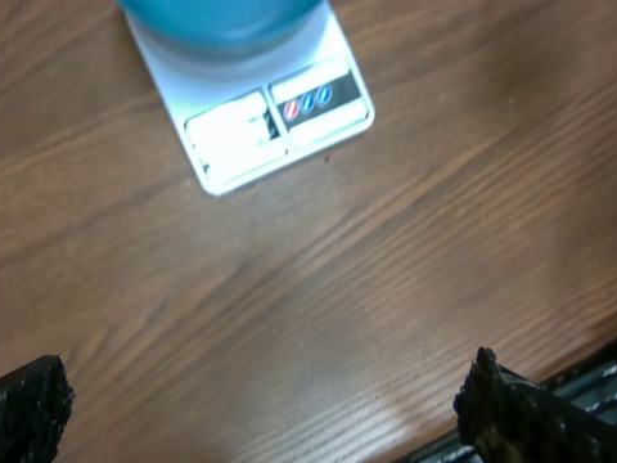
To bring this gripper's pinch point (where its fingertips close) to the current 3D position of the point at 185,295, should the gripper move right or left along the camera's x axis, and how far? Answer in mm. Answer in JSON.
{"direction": "left", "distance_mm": 92}

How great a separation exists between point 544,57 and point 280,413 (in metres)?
0.38

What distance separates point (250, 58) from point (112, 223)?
0.17 meters

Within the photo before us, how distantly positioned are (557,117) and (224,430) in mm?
390

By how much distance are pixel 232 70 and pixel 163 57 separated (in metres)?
0.05

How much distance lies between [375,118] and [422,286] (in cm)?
14.7

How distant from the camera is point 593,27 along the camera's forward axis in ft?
1.27

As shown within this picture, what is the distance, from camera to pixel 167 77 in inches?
12.46

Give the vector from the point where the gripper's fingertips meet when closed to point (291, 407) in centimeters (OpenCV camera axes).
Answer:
(-0.6, 11.1, 25.0)

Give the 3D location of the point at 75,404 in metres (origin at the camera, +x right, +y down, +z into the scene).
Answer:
(-0.190, 0.141, 0.322)

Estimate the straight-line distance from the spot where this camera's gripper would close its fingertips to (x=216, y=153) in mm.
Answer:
258

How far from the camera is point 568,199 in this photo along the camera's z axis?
0.38 m

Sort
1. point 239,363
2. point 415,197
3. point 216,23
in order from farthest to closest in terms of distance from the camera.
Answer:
point 415,197
point 239,363
point 216,23

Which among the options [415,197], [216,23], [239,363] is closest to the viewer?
[216,23]

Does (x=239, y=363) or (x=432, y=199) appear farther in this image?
(x=432, y=199)

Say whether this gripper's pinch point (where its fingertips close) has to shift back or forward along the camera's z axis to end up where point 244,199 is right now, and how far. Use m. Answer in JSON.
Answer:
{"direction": "forward", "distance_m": 0.250}

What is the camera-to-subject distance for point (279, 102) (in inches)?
13.02

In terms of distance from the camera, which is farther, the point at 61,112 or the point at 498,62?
the point at 498,62

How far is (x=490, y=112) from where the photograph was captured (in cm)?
37.3

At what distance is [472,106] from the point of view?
14.62 inches

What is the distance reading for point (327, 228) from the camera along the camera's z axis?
1.156 feet

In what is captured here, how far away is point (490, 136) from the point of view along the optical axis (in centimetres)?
37.2

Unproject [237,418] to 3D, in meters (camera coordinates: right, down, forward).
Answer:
(-0.059, 0.154, 0.339)

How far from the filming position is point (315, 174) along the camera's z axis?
0.35 m

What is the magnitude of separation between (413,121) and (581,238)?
0.18m

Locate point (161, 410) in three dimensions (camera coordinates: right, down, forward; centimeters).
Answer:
(-12.1, 14.7, 33.1)

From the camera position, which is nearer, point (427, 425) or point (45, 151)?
point (45, 151)
